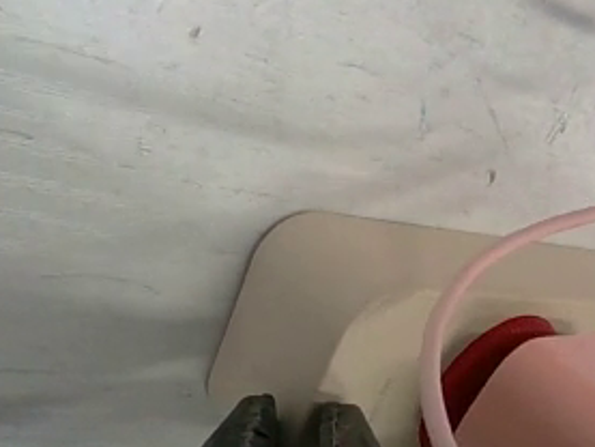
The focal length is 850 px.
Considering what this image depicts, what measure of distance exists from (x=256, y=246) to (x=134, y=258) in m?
0.024

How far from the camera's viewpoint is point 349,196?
164 millimetres

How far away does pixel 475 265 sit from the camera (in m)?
0.156

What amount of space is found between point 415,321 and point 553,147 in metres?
0.067

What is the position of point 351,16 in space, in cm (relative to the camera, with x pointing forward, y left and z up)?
(14.6, -0.9, 3.4)

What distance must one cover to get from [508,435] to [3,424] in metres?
0.090

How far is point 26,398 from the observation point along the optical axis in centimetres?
14.4

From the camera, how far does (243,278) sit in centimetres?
15.9

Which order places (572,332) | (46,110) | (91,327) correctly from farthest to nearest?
(572,332), (91,327), (46,110)

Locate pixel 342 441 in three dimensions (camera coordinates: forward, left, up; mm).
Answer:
(117, -6, -31)

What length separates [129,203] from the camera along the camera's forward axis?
0.454ft

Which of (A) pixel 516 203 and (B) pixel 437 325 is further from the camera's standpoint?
(A) pixel 516 203

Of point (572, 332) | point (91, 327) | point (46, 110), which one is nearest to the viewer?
point (46, 110)

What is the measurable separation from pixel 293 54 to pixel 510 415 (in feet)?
0.244

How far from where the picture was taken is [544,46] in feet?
0.577

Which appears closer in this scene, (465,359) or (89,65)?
(89,65)

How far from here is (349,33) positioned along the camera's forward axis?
0.484 ft

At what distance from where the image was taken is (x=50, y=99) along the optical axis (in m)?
0.124

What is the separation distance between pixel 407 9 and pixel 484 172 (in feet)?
0.151

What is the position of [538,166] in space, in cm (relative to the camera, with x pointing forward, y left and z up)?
(19.3, -5.5, 1.3)

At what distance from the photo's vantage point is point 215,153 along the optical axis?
0.144 meters

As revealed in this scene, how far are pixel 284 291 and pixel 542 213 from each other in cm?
8.1
